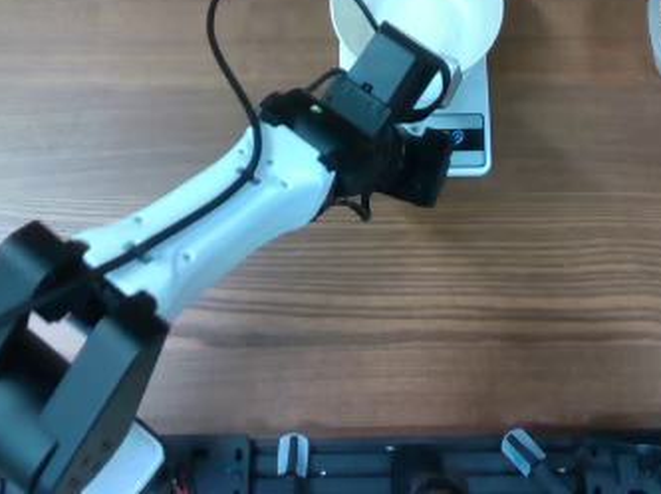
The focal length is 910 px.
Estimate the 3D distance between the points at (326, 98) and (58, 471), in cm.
31.6
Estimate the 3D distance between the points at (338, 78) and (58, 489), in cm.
33.0
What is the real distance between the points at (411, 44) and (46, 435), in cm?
34.8
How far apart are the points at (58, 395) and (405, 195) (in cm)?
38.2
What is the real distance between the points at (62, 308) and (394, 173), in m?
0.32
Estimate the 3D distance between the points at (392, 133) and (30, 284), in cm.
34.1
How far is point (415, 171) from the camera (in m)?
0.76
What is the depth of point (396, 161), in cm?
71.9
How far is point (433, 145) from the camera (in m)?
0.76
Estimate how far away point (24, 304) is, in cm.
43.4
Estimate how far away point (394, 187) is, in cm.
76.2
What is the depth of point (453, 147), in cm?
75.4
